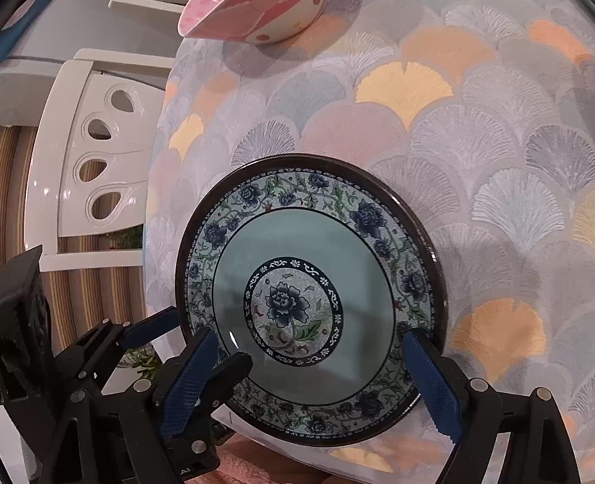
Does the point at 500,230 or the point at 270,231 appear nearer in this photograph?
the point at 500,230

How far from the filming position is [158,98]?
335 mm

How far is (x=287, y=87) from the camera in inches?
6.10

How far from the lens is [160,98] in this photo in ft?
1.11

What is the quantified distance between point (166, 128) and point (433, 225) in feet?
0.86

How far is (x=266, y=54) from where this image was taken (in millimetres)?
164

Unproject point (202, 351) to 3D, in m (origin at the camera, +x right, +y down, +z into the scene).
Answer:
(-0.039, 0.043, 0.092)

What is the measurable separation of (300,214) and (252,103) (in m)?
0.10

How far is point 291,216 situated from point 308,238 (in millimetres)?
15

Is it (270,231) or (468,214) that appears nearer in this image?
(468,214)

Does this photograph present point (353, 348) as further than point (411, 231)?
Yes

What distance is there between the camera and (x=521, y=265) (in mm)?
89

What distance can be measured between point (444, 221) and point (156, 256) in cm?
24.9

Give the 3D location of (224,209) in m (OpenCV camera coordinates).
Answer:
(-0.046, -0.021, 0.155)

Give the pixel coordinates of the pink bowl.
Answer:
(258,5)

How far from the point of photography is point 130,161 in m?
0.32

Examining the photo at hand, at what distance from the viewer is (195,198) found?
0.20 metres

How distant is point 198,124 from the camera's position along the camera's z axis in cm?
20.1
